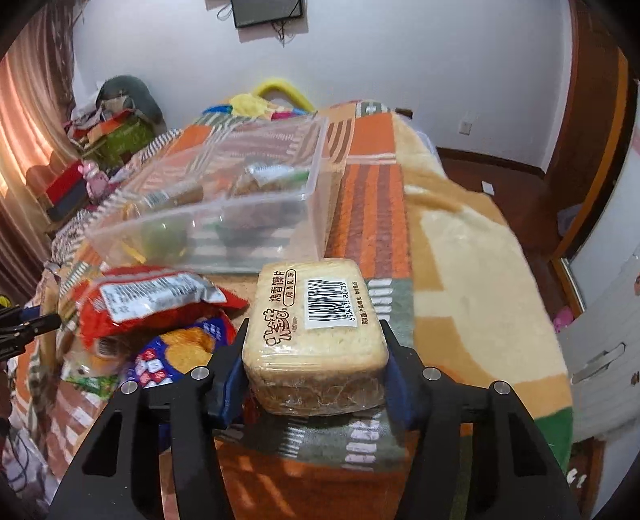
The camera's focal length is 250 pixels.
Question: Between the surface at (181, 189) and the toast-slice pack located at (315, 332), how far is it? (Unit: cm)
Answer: Estimated: 25.8 cm.

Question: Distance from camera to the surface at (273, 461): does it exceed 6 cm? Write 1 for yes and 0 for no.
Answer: 1

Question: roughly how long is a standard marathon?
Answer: about 42.2 km

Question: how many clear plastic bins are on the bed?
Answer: just one

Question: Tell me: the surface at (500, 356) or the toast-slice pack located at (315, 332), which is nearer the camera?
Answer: The toast-slice pack located at (315, 332) is closer to the camera.

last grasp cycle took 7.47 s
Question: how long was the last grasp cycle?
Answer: 7.47 s

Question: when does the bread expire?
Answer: can't tell from the photo

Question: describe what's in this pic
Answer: A black gripper reaches toward a wrapped loaf of bread on a bed with a patterned cover, next to red and blue snack packets and a clear plastic bin.

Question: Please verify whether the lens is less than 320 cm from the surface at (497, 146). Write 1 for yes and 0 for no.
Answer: 1

